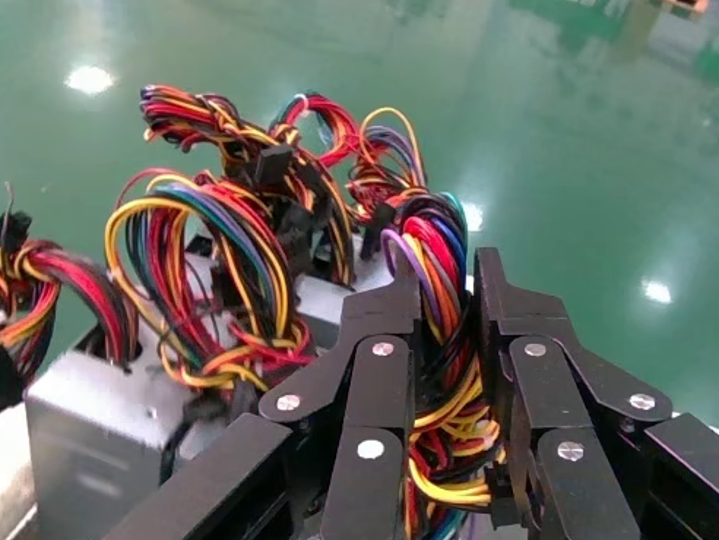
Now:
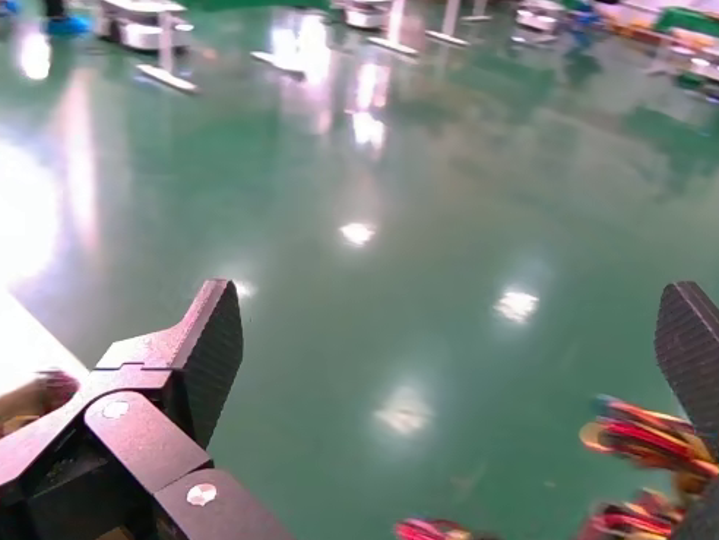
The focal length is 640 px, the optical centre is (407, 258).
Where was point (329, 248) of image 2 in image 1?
[40, 88]
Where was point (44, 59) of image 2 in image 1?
out of view
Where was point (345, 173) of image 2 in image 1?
[55, 5]
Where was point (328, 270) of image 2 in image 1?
[41, 112]
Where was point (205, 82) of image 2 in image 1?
out of view
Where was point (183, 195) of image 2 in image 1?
out of view
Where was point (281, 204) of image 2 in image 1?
out of view
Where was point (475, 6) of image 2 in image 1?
out of view
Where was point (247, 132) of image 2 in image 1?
out of view
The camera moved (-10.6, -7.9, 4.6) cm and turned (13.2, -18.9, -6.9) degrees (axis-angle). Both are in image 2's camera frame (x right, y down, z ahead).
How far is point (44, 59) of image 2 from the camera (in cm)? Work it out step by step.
Match in image 1: out of view, so can't triangulate
Depth by eye ≈ 321.5 cm
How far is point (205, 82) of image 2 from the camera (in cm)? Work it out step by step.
Match in image 1: out of view, so can't triangulate
Depth by eye ≈ 326.0 cm
